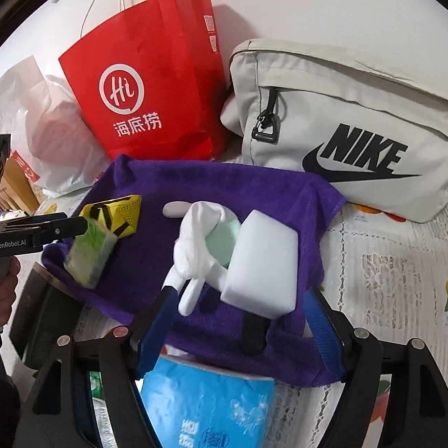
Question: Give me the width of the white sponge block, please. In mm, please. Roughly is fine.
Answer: 54 millimetres

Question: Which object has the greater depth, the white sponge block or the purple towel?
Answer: The purple towel

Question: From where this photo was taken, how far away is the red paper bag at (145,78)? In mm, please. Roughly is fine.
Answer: 197 millimetres

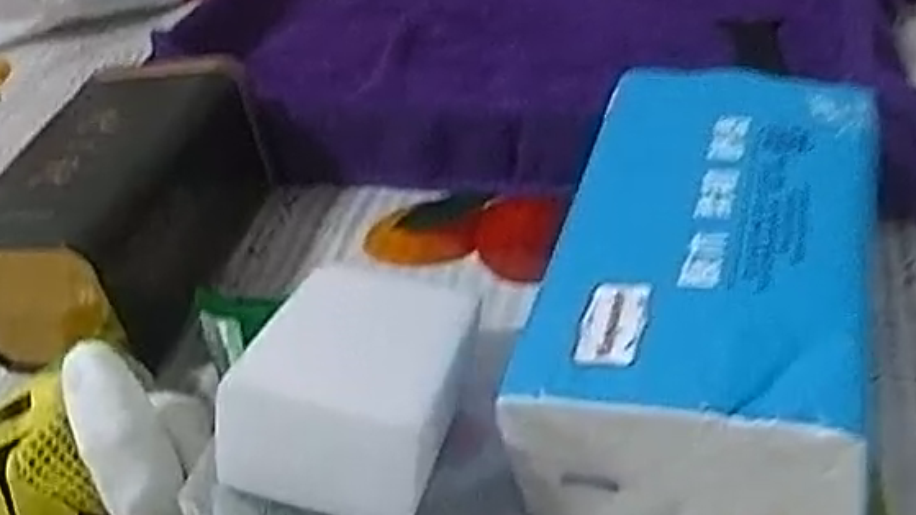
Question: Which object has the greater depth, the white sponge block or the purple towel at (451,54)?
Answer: The purple towel

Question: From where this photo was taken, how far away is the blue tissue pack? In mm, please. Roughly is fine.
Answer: 229 millimetres

